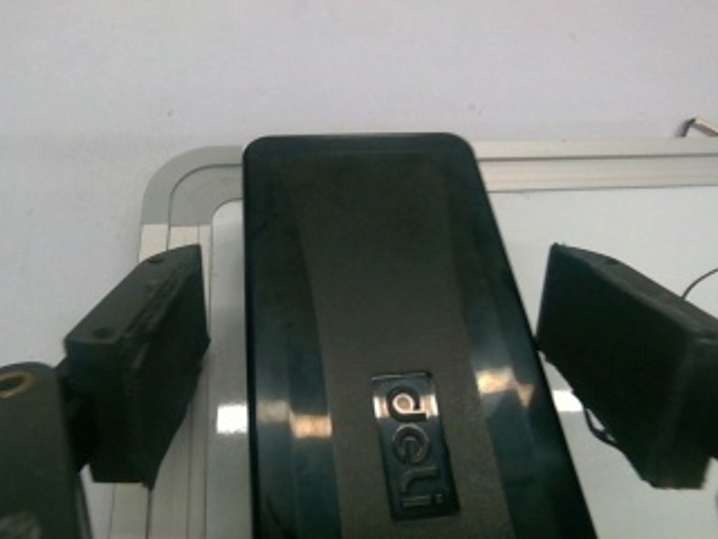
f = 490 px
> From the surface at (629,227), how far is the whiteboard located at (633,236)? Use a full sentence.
A straight line from the surface at (629,227) to the whiteboard located at (633,236) would be 0.3 centimetres long.
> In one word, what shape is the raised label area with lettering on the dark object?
Rectangle
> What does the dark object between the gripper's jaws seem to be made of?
Its casing looks like it is made of shiny plastic.
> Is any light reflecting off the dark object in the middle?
Yes, there are bright reflections on its shiny surface.
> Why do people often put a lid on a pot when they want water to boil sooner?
The lid traps heat and steam, so the water warms up faster.
